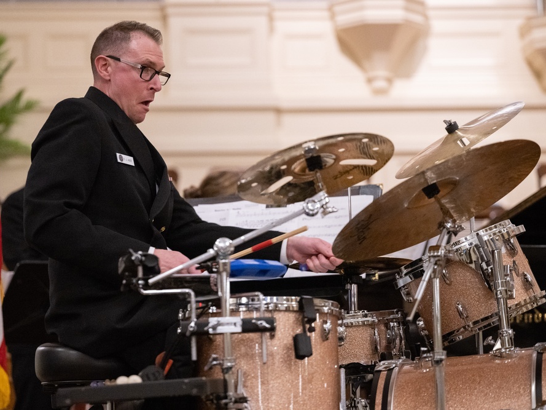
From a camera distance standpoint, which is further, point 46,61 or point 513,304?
point 46,61

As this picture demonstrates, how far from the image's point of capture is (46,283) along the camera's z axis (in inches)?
312

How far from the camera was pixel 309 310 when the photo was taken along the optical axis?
15.4ft

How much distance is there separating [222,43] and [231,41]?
3.2 inches

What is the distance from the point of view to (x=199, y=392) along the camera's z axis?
410 centimetres

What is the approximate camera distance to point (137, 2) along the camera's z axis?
1300cm

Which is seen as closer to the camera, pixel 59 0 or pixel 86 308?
pixel 86 308

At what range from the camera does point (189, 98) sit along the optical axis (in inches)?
496

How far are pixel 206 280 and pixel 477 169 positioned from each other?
1.08 metres

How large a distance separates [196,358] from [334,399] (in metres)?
0.68

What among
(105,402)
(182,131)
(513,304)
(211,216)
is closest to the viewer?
(105,402)

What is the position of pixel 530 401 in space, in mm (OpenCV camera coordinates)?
(827, 630, 4966)

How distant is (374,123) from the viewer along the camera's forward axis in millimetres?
12880

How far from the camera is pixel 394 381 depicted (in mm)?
5276

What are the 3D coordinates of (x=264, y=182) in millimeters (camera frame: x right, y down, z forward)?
(-27, -73, 4941)

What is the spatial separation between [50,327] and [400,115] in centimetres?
804

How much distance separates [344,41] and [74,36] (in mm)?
2281

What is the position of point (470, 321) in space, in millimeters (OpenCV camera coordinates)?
(725, 427, 5696)

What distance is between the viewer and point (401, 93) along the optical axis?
43.1ft

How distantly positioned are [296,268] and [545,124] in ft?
25.4

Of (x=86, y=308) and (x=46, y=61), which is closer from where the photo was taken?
(x=86, y=308)

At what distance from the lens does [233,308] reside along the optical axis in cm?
466

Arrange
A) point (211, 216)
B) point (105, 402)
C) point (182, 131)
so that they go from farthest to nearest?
1. point (182, 131)
2. point (211, 216)
3. point (105, 402)
